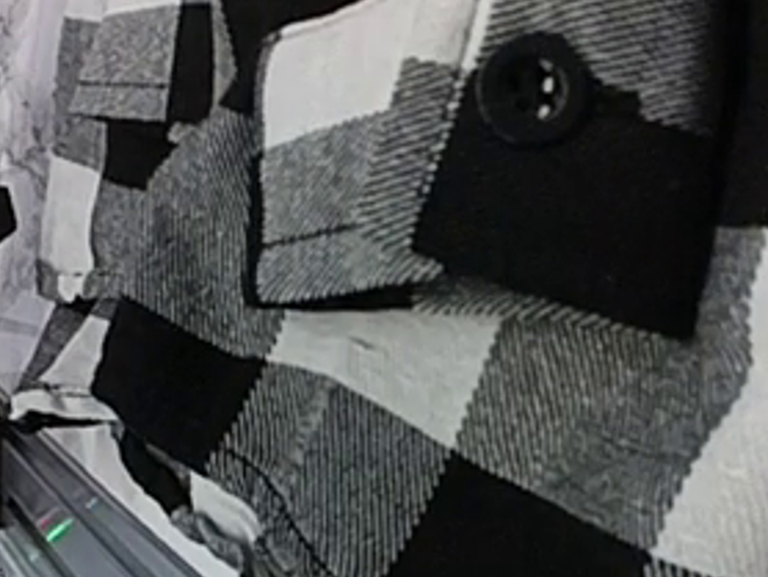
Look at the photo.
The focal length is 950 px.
distance from camera to the fabric near (482, 86)	10.1 cm
the button width	1.2 cm
